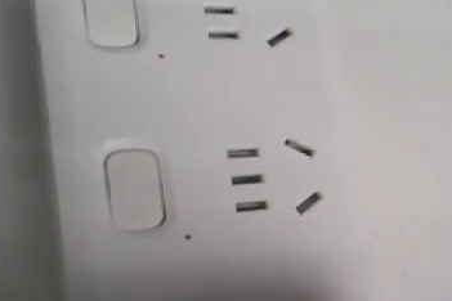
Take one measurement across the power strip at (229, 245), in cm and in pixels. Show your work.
Actual span ≈ 7.1 cm
Edge pixels: (64, 268), (361, 227)
Span in pixels = √((361 - 64)² + (268 - 227)²) = 300 px
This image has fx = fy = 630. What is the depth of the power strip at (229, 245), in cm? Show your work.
Depth = focal length × actual span / span in pixels = 630 × 7.1 / 300 = 14.9 cm
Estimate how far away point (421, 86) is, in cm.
20.4
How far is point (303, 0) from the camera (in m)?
0.168
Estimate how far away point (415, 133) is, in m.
0.200
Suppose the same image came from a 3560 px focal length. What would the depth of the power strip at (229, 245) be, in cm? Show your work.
Depth = focal length × actual span / span in pixels = 3560 × 7.1 / 300 = 84.3 cm
